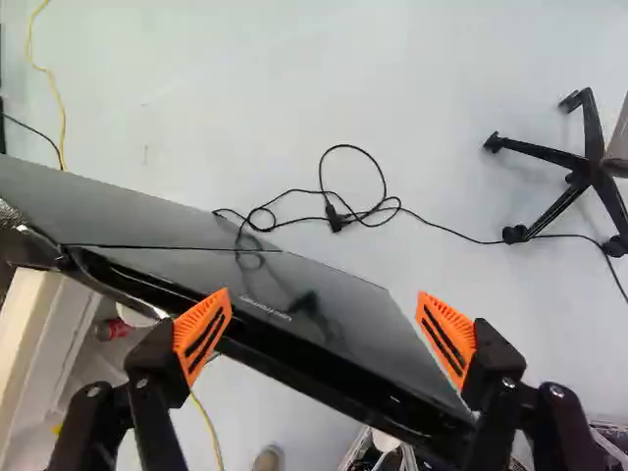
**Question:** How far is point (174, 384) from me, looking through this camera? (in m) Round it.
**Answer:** ~0.11 metres

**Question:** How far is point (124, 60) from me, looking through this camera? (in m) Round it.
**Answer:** ~1.25 metres

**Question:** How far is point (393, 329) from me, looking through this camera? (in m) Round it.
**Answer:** ~0.39 metres

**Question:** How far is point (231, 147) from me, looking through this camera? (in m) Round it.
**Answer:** ~1.13 metres

